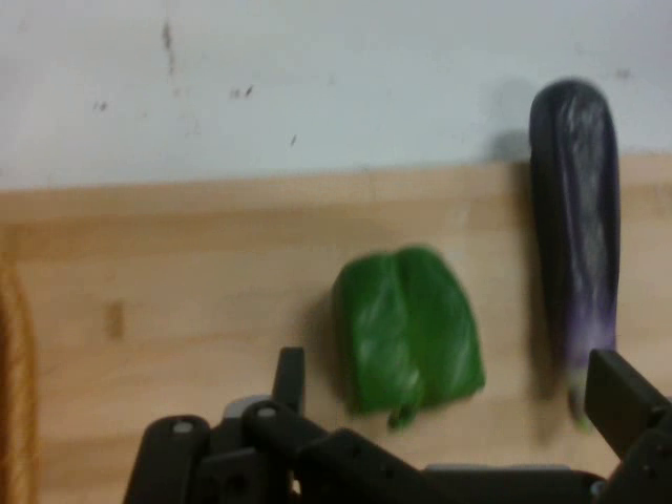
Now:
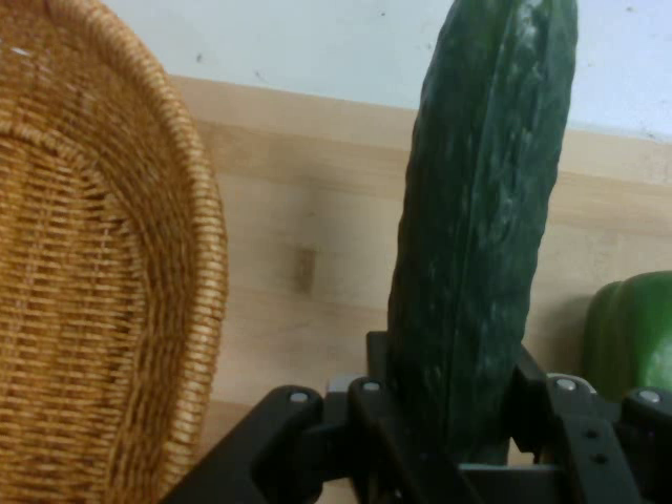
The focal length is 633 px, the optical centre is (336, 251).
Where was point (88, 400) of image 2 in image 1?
out of view
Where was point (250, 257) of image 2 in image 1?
[65, 321]
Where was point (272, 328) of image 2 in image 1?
[93, 373]
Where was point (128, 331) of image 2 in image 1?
out of view
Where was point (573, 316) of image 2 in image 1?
[328, 308]
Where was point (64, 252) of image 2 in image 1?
out of view
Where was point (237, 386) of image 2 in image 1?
[70, 427]
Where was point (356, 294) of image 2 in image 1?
[159, 330]
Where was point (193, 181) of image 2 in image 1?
out of view
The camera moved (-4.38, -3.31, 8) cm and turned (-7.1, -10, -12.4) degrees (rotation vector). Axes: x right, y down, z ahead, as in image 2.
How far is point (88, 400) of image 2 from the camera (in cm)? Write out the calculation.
In image 1: out of view, so can't triangulate
Estimated depth ≈ 25.3 cm
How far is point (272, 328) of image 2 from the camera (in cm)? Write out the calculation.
In image 1: (93, 373)
Lens distortion: small
With the camera's turn undone = (93, 373) rotated by (7.1, 10, 12.4) degrees = (203, 250)
Shift in y = 250 − 328 = -78 px
Pixels from centre = 250 − 251 = -1 px
Depth = (focal length × move down − pixels from centre × move ahead) / shift = (633 × (-3.31) − (-1) × 8) / (-78) = (-2095.23 − (-8)) / (-78) = -2087.23 / (-78) = 26.8 cm
